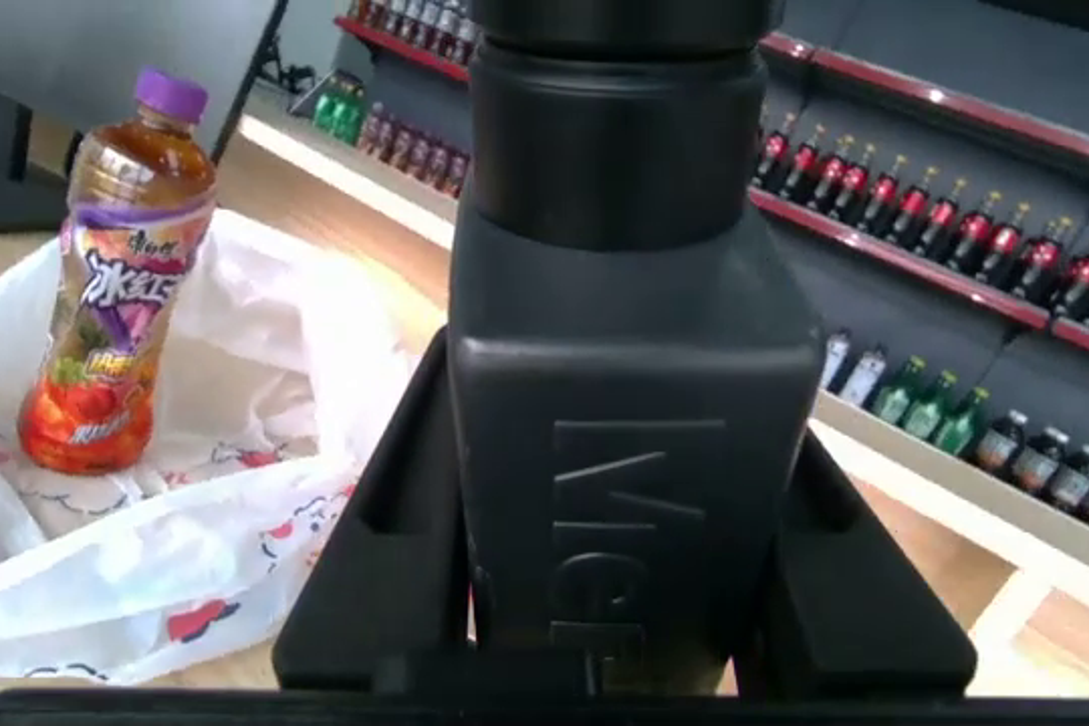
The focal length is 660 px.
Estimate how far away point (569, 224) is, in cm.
6.7
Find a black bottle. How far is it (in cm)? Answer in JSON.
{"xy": [878, 210], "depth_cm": 208.5}
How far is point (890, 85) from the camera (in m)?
2.011
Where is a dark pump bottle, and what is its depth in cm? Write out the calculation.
Position in the image: (618, 269)
Edge pixels: (448, 346), (823, 349)
Span in pixels = √((823 - 448)² + (349 - 346)²) = 375 px
Actual span ≈ 3.5 cm
Depth = focal length · actual span / span in pixels = 660 · 3.5 / 375 = 6.2 cm
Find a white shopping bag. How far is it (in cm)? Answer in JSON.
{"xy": [107, 577], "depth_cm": 25.3}
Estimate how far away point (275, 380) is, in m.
0.472
